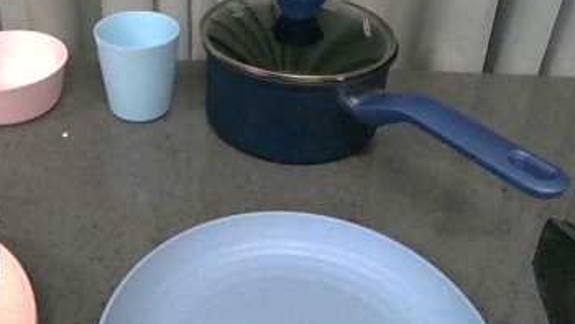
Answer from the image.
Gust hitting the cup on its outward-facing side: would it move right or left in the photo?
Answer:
right
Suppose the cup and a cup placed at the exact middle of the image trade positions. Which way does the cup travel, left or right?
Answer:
left
